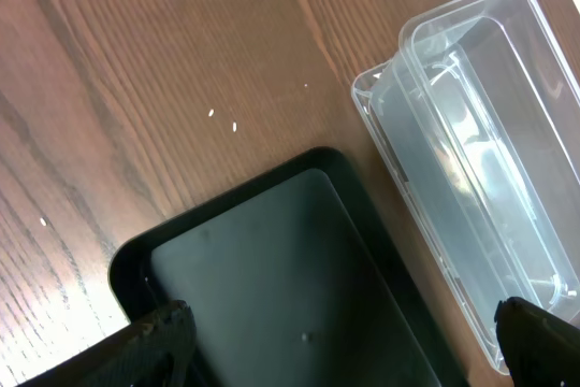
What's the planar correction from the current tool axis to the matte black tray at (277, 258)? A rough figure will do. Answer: 5 cm to the left / 10 cm down
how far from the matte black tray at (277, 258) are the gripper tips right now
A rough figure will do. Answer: 21 cm
